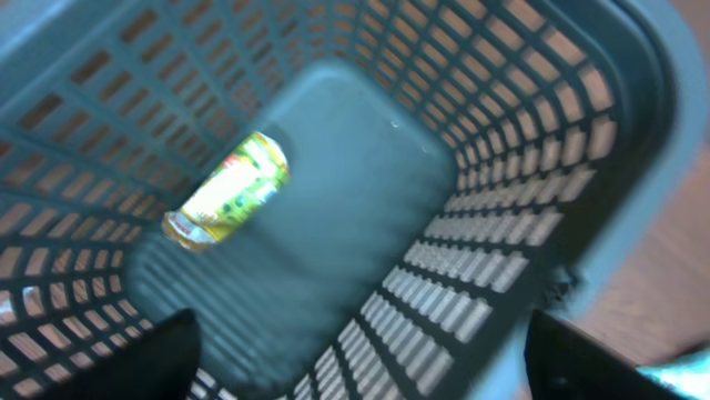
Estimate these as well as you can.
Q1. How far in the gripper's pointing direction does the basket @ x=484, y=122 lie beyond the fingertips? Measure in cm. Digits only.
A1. 26.9

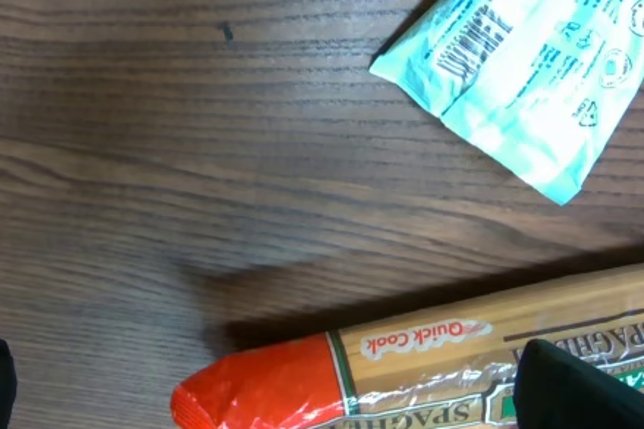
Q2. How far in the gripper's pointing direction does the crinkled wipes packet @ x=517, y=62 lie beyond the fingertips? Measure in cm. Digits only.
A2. 9.3

